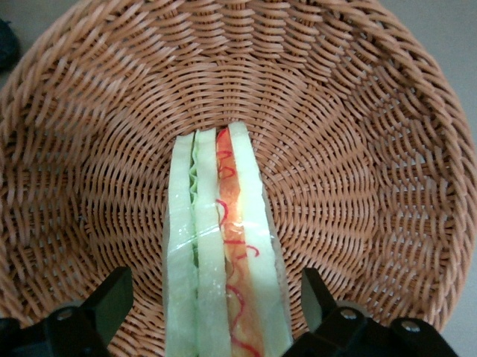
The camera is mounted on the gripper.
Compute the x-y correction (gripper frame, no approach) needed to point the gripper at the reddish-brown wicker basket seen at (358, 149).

97 mm right, 68 mm up

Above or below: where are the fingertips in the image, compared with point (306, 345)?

above

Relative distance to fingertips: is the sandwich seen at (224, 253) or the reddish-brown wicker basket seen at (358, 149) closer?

the sandwich

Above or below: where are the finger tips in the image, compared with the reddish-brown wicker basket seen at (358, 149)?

below

